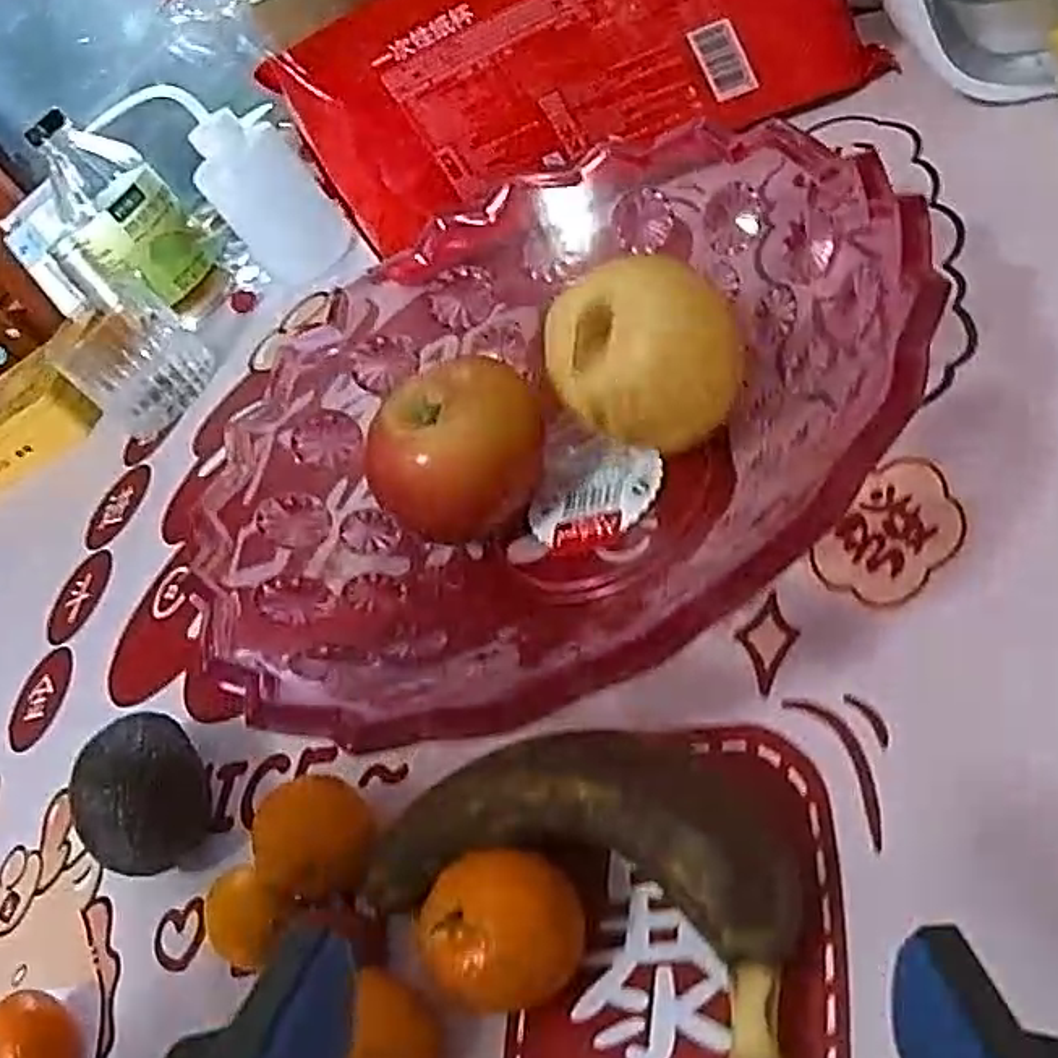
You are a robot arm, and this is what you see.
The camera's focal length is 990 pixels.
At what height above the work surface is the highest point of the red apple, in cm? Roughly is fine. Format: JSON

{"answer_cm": 6}

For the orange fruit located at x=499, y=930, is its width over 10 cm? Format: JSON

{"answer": false}

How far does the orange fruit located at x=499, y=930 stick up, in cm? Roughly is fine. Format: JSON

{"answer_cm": 4}

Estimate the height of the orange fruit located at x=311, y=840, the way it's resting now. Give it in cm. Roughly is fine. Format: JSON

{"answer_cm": 4}

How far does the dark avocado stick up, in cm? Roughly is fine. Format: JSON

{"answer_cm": 5}

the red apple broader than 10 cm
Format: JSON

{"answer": false}

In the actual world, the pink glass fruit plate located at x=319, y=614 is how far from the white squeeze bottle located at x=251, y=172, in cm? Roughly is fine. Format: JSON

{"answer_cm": 37}

